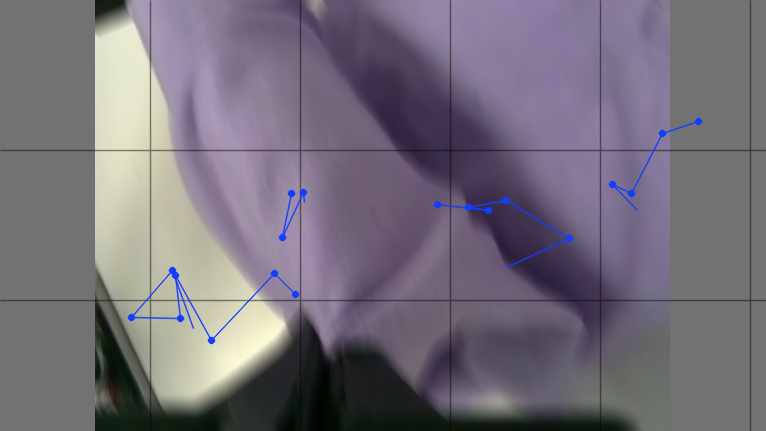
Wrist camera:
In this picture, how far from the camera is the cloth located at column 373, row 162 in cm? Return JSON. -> {"answer_cm": 14.7}
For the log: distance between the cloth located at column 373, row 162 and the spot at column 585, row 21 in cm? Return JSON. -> {"answer_cm": 11.4}
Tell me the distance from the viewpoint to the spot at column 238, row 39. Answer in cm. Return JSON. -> {"answer_cm": 16.2}
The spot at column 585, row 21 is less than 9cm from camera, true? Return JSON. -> {"answer": false}
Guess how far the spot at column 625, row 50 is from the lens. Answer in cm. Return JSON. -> {"answer_cm": 19.6}
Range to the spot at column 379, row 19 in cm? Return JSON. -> {"answer_cm": 28.5}
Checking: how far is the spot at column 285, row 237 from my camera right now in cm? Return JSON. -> {"answer_cm": 13.1}
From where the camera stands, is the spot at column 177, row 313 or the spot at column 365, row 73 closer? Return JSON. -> {"answer": "spot at column 365, row 73"}
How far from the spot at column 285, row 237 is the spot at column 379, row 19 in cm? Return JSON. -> {"answer_cm": 18.9}
